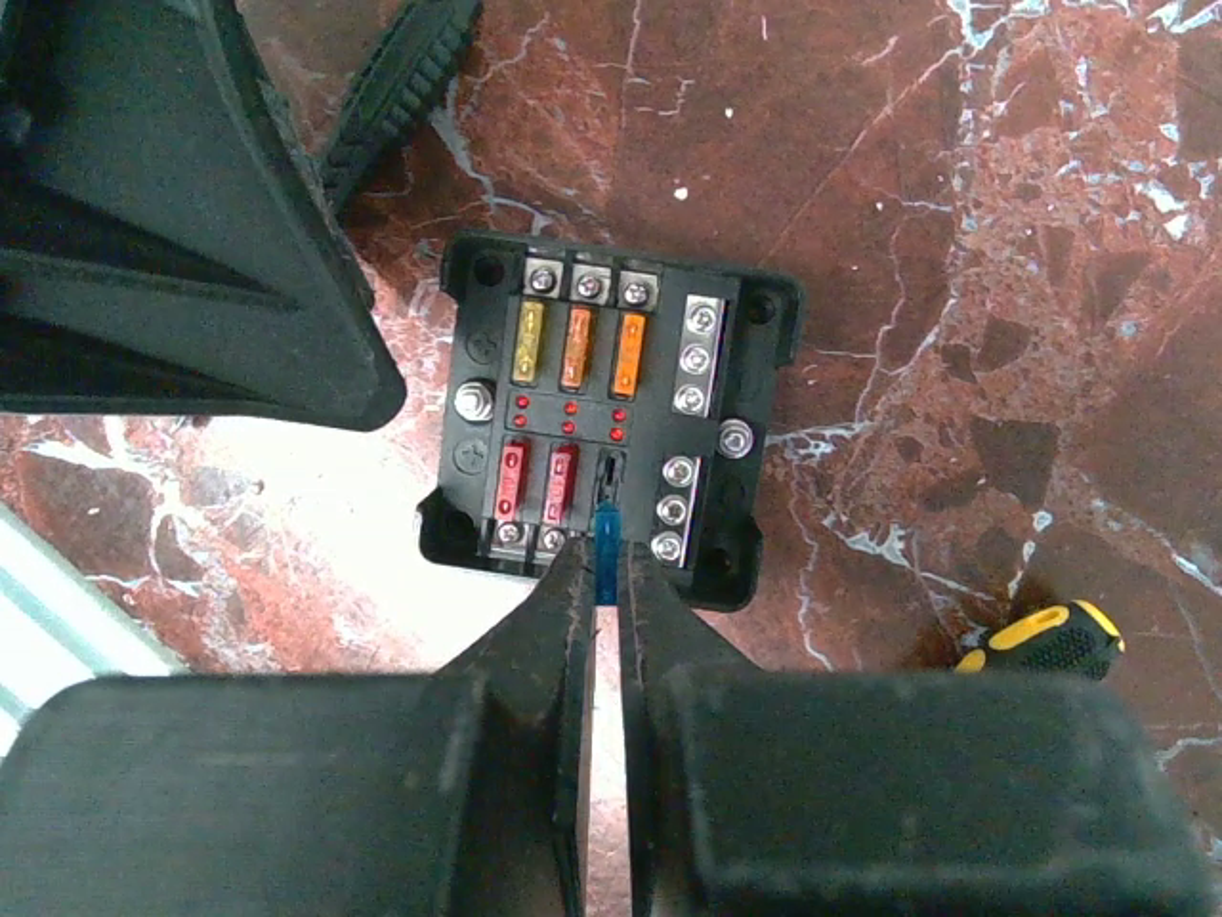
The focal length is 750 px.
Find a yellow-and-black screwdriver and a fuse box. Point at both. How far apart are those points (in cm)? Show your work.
Yellow-and-black screwdriver: at (1072, 639), depth ≈ 19.9 cm
Fuse box: at (613, 373), depth ≈ 18.7 cm
Gap across the image ≈ 14.1 cm
Depth gap = 19.9 - 18.7 = 1.2 cm
Straight-line distance = √(gap across the image² + depth gap²) = √(14.1² + 1.2²) = 14.2 cm
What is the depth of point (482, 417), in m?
0.193
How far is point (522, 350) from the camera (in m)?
0.186
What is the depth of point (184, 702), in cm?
3.5
